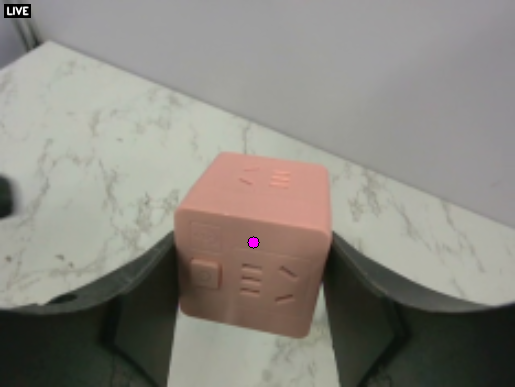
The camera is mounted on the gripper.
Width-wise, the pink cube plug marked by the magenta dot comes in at 2 inches.
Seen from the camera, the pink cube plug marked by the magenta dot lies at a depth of 5 inches.
